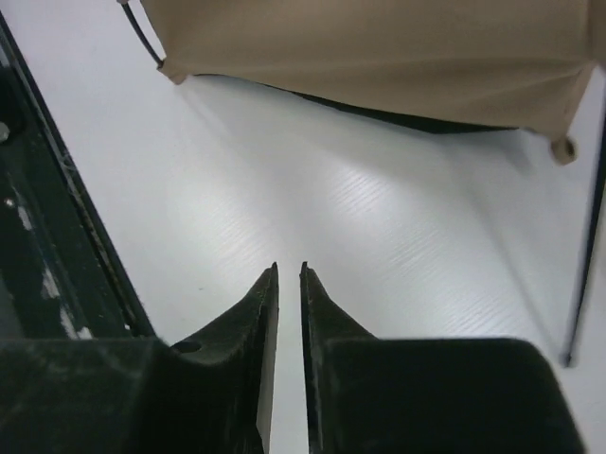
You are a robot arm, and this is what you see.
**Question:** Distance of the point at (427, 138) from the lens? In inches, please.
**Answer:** 13.9

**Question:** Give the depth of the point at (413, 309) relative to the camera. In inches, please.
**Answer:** 13.1

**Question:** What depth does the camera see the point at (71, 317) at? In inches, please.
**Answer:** 16.6

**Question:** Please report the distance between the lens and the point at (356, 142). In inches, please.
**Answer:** 14.5

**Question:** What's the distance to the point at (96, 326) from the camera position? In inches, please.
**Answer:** 16.2

